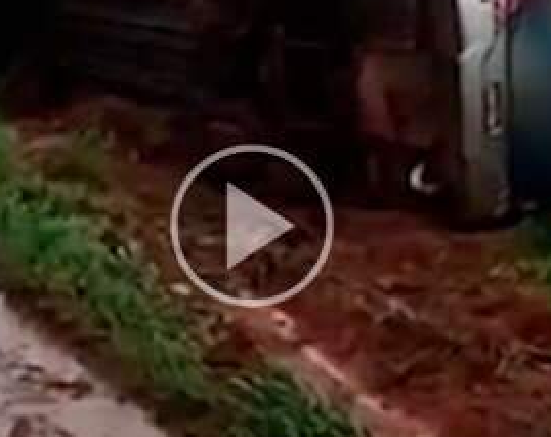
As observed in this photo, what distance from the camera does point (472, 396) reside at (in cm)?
790

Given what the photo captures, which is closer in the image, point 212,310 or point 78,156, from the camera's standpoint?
point 212,310

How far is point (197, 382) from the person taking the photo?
25.3 feet

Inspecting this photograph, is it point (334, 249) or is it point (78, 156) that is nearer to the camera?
point (334, 249)

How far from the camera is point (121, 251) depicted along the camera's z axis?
10.3 metres

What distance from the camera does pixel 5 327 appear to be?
8.93 m

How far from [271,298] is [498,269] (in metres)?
1.29

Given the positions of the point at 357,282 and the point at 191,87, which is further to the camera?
the point at 191,87

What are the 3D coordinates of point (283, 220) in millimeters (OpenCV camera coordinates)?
(46, 12, 12470)

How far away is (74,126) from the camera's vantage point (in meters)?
16.0

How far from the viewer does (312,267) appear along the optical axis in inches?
423

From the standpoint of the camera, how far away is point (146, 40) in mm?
15217

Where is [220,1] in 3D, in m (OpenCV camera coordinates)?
(-0.34, -1.34, 13.59)

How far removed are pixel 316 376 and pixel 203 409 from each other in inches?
35.4

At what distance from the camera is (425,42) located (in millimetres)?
11577

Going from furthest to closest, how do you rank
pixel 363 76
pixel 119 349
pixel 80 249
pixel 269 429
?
1. pixel 363 76
2. pixel 80 249
3. pixel 119 349
4. pixel 269 429

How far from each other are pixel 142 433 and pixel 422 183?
4.72 meters

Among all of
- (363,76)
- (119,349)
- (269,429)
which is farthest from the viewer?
(363,76)

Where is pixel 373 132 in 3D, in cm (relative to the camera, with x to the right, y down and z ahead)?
(54, -47, 1210)

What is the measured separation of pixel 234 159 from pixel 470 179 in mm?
2332

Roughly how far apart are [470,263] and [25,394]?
11.9 ft

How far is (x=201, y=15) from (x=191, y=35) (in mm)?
248

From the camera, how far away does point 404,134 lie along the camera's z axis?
11.9 meters
